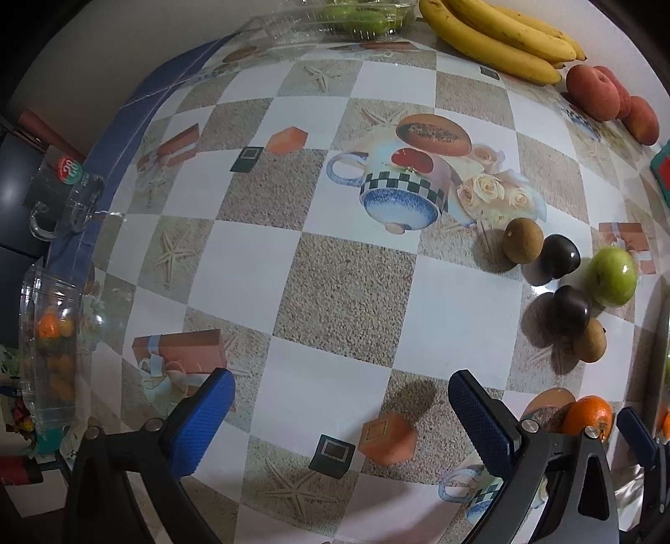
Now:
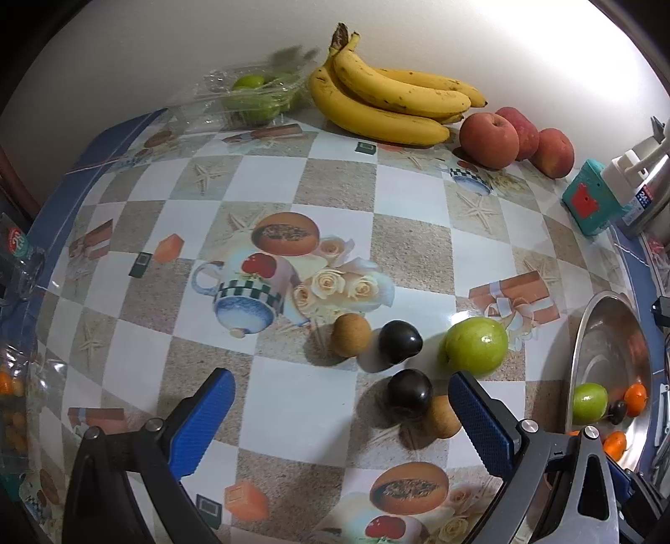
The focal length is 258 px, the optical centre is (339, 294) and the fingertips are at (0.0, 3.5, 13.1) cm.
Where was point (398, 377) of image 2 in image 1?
[562, 292]
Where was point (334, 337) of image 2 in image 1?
[510, 240]
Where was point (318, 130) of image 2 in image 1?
[434, 50]
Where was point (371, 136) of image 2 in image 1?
[491, 63]
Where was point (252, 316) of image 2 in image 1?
[412, 211]
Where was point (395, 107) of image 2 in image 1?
[512, 41]
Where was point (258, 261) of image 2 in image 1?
[410, 156]
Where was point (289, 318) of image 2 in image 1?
[455, 217]
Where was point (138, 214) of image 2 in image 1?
[234, 114]
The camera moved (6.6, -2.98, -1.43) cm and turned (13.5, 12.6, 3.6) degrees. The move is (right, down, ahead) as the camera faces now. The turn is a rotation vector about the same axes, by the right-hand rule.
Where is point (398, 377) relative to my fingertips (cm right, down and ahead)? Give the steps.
Same point in image 1: (562, 292)
Lens distortion: too large to triangulate
Depth ≈ 13.6 cm
Right of the camera ≈ 3.3 cm
Down from the camera ≈ 4.6 cm
From the fingertips = (right, down, depth) − fingertips = (3.3, 4.6, 13.6) − (0.0, 3.5, 13.1) = (3.3, 1.1, 0.5) cm
Would closing now pinch that exact spot? maybe
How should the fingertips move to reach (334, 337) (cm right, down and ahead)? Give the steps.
Same point in image 1: (510, 240)
Lens distortion: too large to triangulate
Depth ≈ 14.5 cm
Right of the camera = (x − centre x) × depth / focal length = (334 − 339) × 14.5 / 258 = -0.3 cm
Down from the camera = (y − centre y) × depth / focal length = (337 − 294) × 14.5 / 258 = 2.4 cm
From the fingertips = (right, down, depth) − fingertips = (-0.3, 2.4, 14.5) − (0.0, 3.5, 13.1) = (-0.3, -1.1, 1.4) cm
Would closing now pinch that exact spot? no
